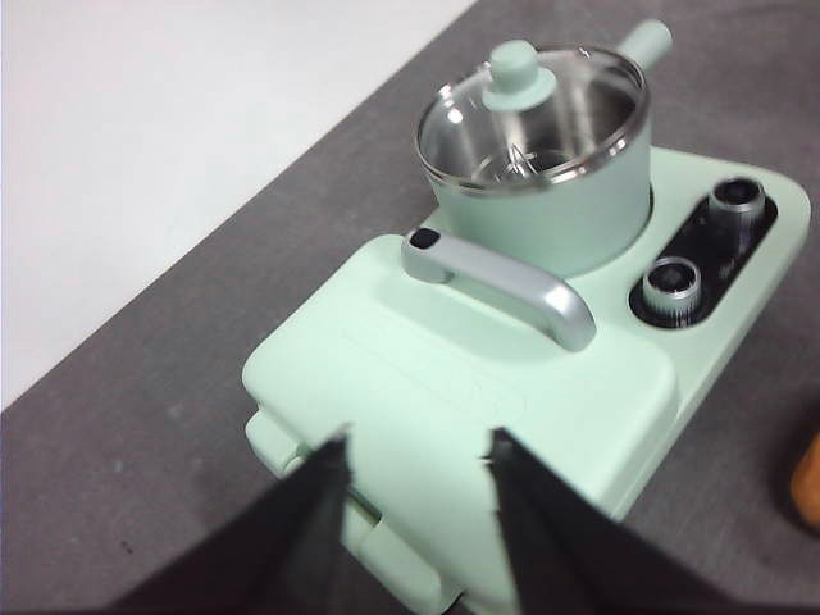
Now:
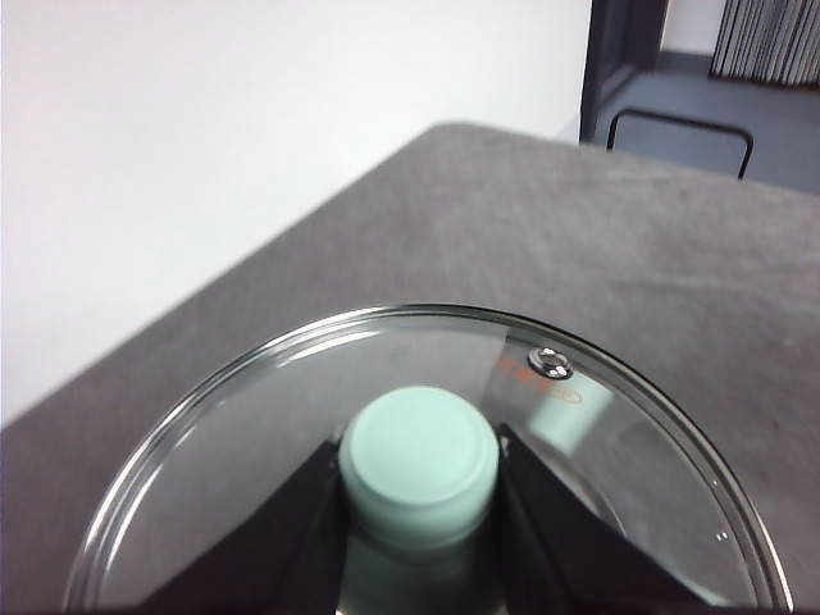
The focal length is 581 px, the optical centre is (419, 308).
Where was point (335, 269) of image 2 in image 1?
[474, 59]
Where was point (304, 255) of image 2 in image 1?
[449, 55]
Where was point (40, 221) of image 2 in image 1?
[269, 33]
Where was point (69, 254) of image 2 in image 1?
[289, 59]
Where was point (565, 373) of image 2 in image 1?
out of view
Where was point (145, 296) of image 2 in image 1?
[339, 96]
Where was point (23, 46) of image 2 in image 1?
out of view
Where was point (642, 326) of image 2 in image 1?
[739, 43]
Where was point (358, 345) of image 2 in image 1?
out of view
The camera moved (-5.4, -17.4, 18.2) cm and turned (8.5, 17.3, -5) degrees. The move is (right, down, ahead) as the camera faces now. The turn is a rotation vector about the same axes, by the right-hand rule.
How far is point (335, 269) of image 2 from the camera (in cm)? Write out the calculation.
In image 1: (474, 59)
Lens distortion: small
Without the rotation = (474, 59) rotated by (-8.5, -17.3, 5) degrees = (316, 152)
Disparity in y = 152 - 269 = -117 px
Pixels from centre = 152 - 308 = -156 px
Depth = (focal length * move down - pixels from centre * move ahead) / disparity = (581 * (-17.4) - (-156) * 18.2) / (-117) = (-10109.4 - (-2839.2)) / (-117) = -7270.2 / (-117) = 62.1 cm
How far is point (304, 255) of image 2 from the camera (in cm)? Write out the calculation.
In image 1: (449, 55)
Lens distortion: small
Without the rotation = (449, 55) rotated by (-8.5, -17.3, 5) degrees = (291, 143)
Disparity in y = 143 - 255 = -112 px
Pixels from centre = 143 - 308 = -165 px
Depth = (focal length * move down - pixels from centre * move ahead) / disparity = (581 * (-17.4) - (-165) * 18.2) / (-112) = (-10109.4 - (-3003)) / (-112) = -7106.4 / (-112) = 63.4 cm
